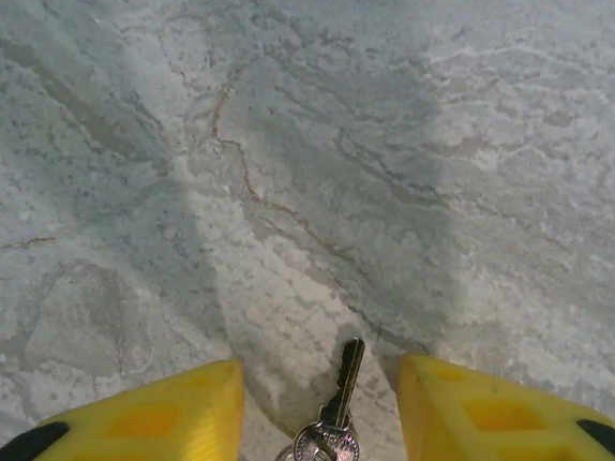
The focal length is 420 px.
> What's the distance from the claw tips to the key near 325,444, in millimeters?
about 16 millimeters
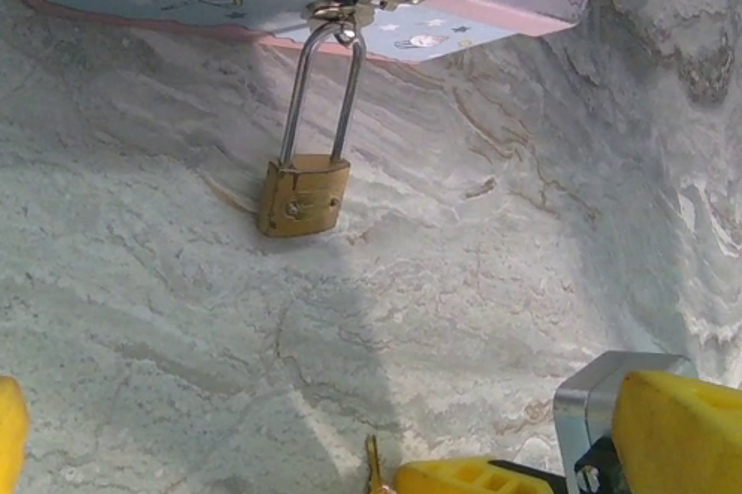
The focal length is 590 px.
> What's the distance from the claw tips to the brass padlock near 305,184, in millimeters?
about 108 millimeters
